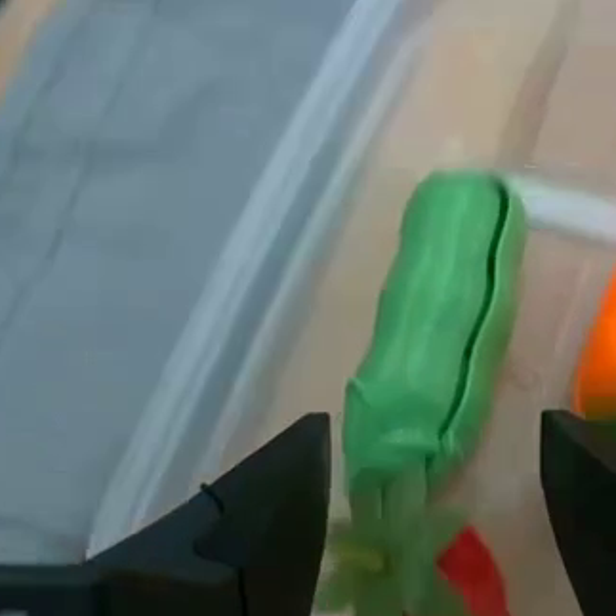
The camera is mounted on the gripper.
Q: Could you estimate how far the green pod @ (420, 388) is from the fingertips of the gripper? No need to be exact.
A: 1 inch.
